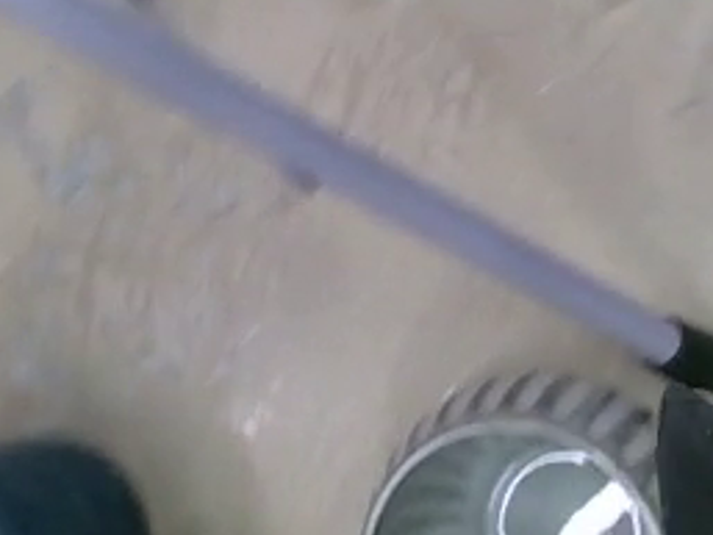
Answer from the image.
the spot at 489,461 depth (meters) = 0.38
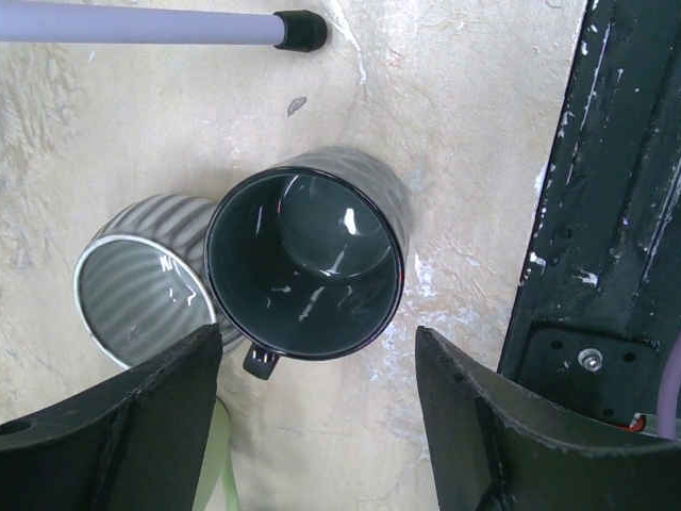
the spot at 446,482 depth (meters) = 0.10
